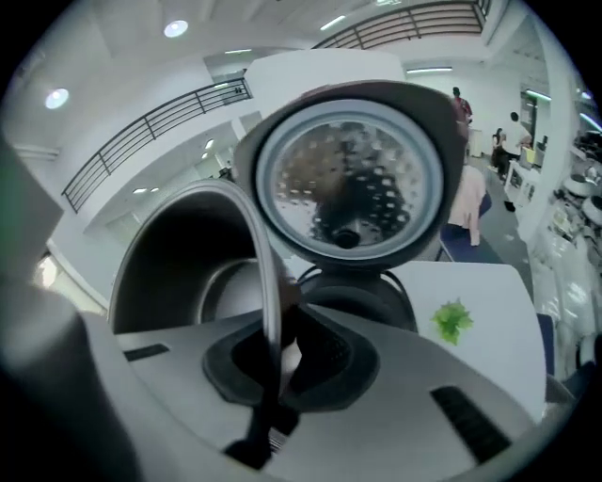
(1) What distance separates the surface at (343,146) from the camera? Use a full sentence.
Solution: In this image, the depth of the surface at (343,146) is roughly 133 millimeters.
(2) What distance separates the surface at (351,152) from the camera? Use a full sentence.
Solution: In this image, the depth of the surface at (351,152) is roughly 136 millimeters.
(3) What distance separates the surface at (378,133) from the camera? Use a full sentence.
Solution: In this image, the depth of the surface at (378,133) is roughly 108 millimeters.
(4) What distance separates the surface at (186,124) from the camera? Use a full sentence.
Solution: In this image, the depth of the surface at (186,124) is roughly 2468 millimeters.
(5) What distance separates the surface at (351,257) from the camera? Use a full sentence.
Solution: In this image, the depth of the surface at (351,257) is roughly 238 millimeters.
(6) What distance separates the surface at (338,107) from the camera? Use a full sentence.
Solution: In this image, the depth of the surface at (338,107) is roughly 98 millimeters.
